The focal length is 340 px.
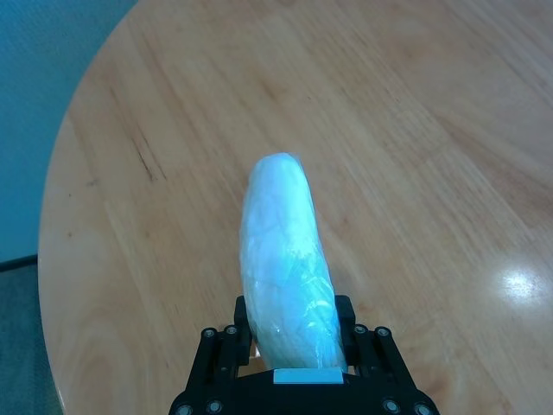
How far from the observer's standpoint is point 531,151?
226 mm

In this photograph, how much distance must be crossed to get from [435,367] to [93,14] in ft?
1.509

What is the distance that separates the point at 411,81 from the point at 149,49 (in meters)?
0.203

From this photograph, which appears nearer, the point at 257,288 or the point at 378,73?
the point at 257,288

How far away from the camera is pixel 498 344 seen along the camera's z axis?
18.6cm

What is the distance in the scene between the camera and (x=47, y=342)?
191 mm

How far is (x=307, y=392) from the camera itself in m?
0.097

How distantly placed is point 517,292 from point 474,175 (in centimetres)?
7.6

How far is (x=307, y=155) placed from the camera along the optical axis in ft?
0.753

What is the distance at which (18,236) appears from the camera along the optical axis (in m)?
0.789

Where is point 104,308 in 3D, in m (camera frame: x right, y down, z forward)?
(-0.098, 0.057, 0.197)

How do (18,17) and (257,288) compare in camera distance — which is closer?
(257,288)

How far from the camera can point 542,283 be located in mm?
196

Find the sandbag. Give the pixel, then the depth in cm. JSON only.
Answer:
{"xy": [283, 251], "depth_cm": 15.9}

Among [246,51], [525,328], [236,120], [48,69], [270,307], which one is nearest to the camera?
[270,307]

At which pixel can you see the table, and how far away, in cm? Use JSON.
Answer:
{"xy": [415, 130], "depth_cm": 23.4}

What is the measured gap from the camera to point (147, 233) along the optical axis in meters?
0.212

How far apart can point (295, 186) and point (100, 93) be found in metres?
0.175

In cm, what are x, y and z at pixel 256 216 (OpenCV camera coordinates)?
(-0.8, 0.3, 17.2)
